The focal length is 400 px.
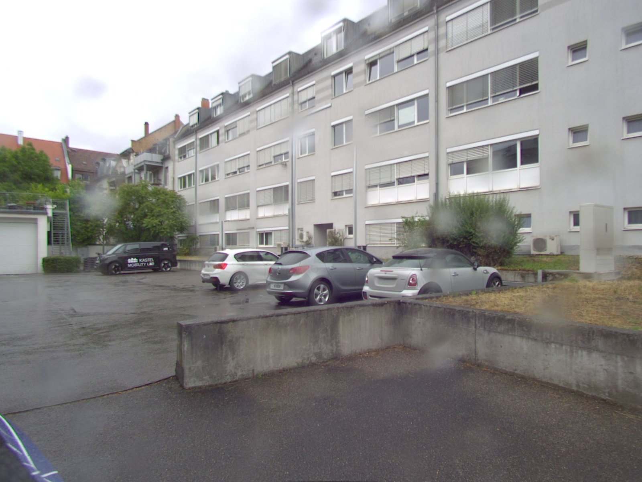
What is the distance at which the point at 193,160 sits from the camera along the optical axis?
40.3 m

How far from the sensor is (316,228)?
1032 inches

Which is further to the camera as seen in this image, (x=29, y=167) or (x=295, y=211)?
(x=29, y=167)

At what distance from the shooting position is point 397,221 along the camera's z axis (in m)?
20.9

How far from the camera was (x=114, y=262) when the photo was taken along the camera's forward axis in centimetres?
2431

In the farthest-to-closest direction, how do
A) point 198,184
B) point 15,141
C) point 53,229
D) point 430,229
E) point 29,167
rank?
point 15,141
point 29,167
point 198,184
point 53,229
point 430,229

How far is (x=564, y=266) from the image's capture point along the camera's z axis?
10732 mm

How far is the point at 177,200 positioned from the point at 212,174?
4807mm

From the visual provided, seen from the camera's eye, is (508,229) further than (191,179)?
No

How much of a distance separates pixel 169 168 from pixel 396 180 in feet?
103

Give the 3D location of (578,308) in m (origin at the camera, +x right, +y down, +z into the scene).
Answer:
(3.22, 0.82, 4.90)

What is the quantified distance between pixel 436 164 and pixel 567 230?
6435mm

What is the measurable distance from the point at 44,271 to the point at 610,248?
2947cm

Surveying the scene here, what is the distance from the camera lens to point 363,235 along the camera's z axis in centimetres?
2269

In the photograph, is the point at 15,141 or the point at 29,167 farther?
the point at 15,141

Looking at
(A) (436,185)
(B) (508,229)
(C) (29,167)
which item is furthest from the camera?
(C) (29,167)

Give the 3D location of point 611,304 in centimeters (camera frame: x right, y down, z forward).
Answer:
(381, 81, 513)

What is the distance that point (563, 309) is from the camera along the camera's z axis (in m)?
4.86

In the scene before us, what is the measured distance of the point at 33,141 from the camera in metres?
67.4

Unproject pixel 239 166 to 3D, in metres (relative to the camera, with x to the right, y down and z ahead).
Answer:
(-6.74, -6.06, 33.56)

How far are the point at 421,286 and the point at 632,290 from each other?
138 inches

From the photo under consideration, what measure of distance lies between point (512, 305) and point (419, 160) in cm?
1557

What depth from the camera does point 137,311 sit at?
9867 millimetres
